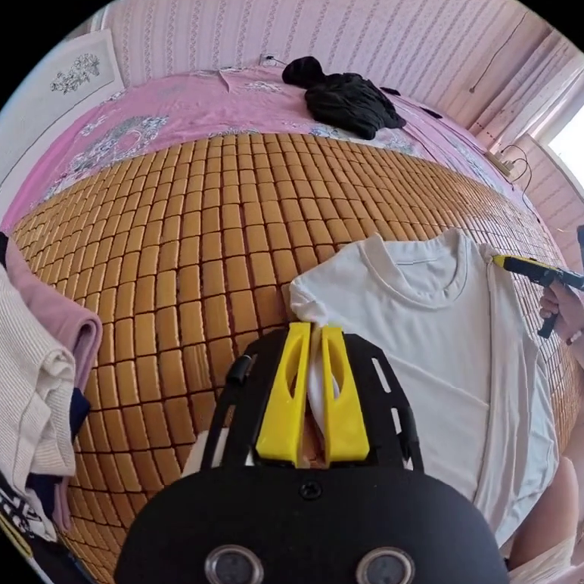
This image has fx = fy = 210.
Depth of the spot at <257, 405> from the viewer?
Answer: ~7.0 cm
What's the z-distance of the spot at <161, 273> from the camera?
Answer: ~18.9 cm
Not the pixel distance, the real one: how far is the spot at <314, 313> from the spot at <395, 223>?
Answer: ~19.1 cm
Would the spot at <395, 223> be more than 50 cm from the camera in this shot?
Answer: No
